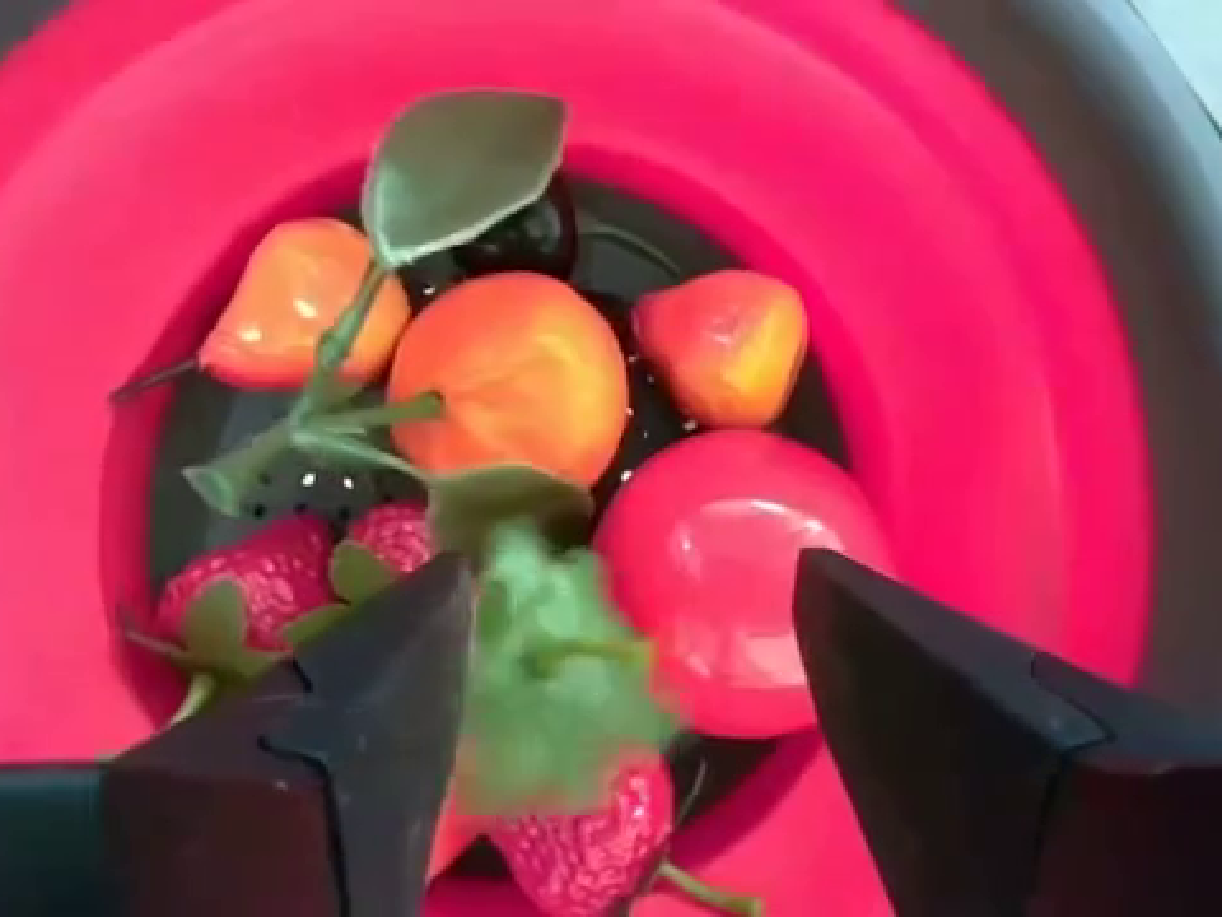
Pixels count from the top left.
With x increasing to the right across the image, is the x-coordinate of the red apple greater than that of the orange ball?
Answer: yes
Tap the orange ball on its right side, camera view. Does the orange ball end up farther or closer, relative to the red apple?
Answer: farther
If a horizontal line swept up the image from its bottom edge, which would it touch first, the blurred green-capped strawberry seen at (576, 762) or the orange ball?
Answer: the blurred green-capped strawberry
Scanning the photo bottom row first and moving up, which gets encountered later, the orange ball or the red apple?
Answer: the orange ball
